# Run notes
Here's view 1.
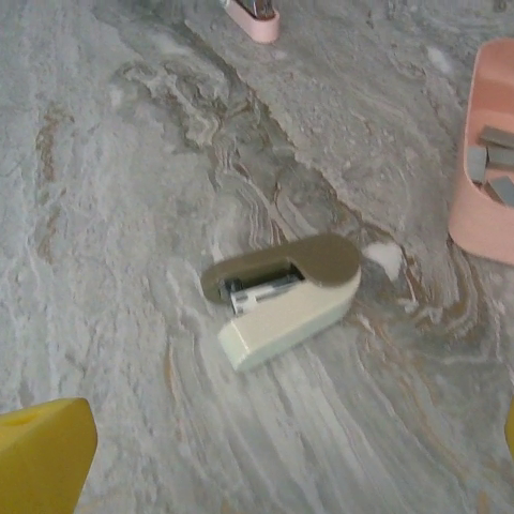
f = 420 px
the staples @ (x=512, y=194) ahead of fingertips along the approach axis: 14.6 centimeters.
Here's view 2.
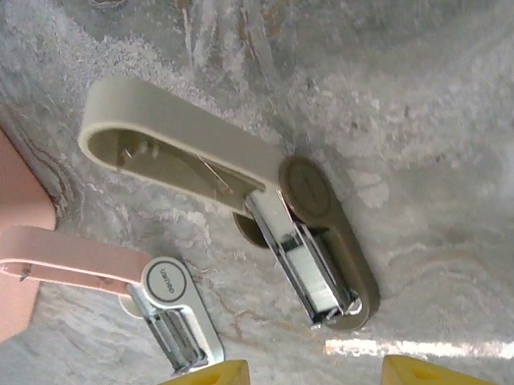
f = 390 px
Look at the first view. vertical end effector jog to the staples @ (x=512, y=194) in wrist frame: Up 0.8 centimeters.
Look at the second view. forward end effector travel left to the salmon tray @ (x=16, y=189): 17.1 centimeters.
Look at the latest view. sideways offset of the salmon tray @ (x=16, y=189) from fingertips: Left 19.7 centimeters.
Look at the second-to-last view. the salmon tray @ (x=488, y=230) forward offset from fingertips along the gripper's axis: 10.3 centimeters.
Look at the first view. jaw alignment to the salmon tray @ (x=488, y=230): Right 8.5 centimeters / up 0.3 centimeters.
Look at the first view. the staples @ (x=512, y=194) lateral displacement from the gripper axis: Right 11.5 centimeters.
